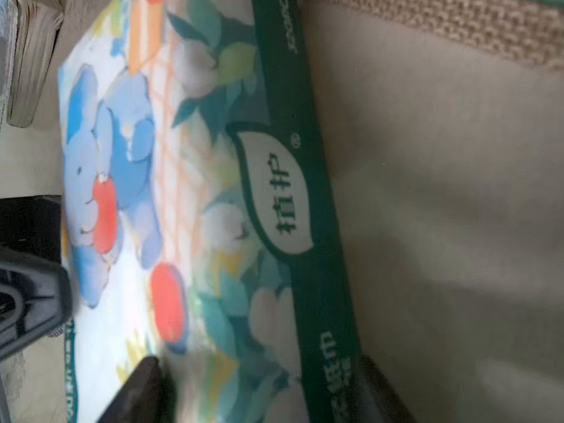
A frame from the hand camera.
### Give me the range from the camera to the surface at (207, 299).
94mm

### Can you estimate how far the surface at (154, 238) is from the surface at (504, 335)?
83mm

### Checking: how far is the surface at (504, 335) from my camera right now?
97mm

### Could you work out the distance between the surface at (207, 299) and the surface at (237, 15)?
67mm

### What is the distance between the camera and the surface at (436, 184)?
106mm

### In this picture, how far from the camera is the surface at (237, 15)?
102mm

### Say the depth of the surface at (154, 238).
102mm

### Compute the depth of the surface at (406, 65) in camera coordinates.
110mm

